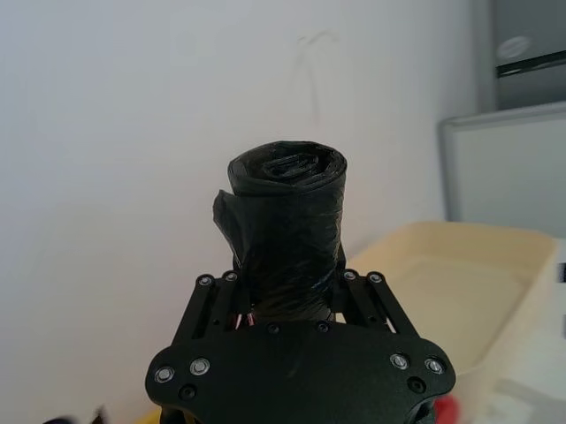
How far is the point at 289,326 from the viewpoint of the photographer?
0.114 metres

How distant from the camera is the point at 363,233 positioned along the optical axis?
2.227 ft

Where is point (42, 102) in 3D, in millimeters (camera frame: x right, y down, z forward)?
(-242, -114, 346)

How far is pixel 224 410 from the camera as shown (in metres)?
0.087

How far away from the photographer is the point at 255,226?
133mm

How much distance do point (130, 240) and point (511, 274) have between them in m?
0.569

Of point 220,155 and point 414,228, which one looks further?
point 414,228

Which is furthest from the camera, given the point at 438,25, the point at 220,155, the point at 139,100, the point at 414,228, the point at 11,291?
the point at 438,25

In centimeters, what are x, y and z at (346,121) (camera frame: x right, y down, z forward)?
(11.2, -17.0, 62.4)

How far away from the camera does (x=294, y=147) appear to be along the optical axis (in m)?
0.146

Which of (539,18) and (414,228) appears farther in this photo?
(539,18)

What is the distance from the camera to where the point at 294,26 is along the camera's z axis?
0.536 metres

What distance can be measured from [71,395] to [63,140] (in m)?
0.277

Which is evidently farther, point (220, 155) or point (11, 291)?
point (220, 155)

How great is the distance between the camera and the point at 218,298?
0.141 metres

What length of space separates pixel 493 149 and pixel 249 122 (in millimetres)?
572

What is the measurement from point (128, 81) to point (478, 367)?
0.477 m

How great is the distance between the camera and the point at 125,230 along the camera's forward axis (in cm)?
40.3

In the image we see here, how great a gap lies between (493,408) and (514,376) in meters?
0.053

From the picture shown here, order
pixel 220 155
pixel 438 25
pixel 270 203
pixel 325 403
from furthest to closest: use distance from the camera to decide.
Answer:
pixel 438 25 > pixel 220 155 > pixel 270 203 > pixel 325 403

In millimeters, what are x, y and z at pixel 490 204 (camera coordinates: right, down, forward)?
(479, -27, 801)

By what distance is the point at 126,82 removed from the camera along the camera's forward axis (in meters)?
0.393

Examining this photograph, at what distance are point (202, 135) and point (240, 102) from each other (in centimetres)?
7.6
